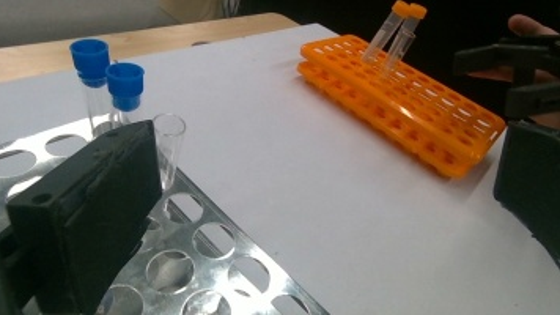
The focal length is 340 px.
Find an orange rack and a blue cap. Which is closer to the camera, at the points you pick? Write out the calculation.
Orange rack: pixel (442, 128), depth ≈ 36.2 cm
Blue cap: pixel (125, 74), depth ≈ 15.9 cm
Depths: 15.9 < 36.2
Closer to the camera: blue cap
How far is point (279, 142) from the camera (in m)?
0.346
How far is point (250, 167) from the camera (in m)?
0.306
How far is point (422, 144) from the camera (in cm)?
37.0
